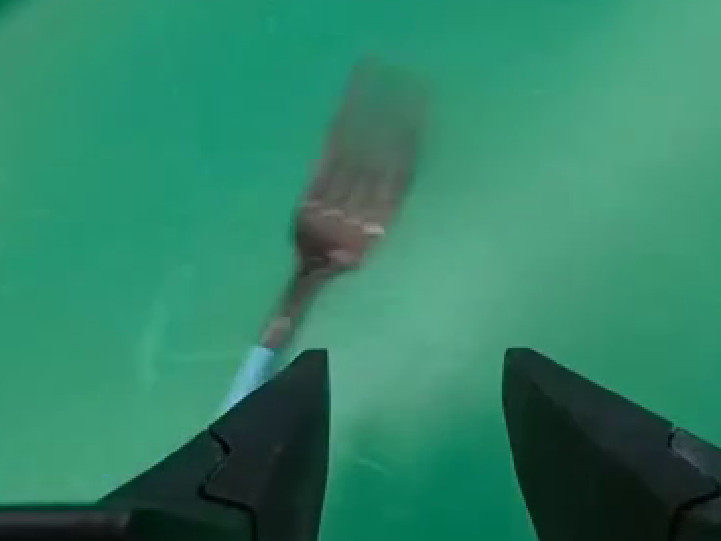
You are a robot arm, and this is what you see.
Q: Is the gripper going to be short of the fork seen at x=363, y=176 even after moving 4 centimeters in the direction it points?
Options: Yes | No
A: Yes
